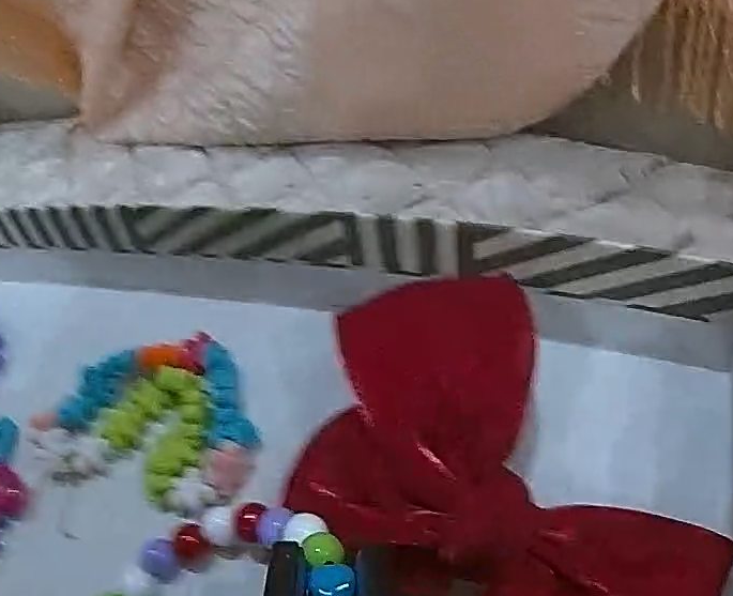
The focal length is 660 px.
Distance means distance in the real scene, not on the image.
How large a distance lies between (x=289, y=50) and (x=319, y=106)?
0.97 inches

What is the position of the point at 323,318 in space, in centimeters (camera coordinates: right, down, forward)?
(-1.2, 0.6, 19.0)

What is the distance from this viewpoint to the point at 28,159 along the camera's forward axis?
1.052 feet

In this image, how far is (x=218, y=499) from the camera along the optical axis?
0.160 meters

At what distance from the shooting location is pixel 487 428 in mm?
139

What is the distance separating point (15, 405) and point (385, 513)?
0.133 metres

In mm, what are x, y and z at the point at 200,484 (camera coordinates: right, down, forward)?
(-42, 47, 160)

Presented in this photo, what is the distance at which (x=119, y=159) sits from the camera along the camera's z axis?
0.290 meters

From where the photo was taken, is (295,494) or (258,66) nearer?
(295,494)

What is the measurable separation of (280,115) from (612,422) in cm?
16.9

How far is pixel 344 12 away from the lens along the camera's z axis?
22.0 cm

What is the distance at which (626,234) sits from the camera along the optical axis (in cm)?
20.6

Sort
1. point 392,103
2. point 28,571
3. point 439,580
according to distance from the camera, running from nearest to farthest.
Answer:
point 439,580 → point 28,571 → point 392,103

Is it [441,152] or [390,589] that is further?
[441,152]

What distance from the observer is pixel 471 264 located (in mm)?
166

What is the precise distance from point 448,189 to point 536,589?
149 millimetres

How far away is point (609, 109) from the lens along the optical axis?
0.216m
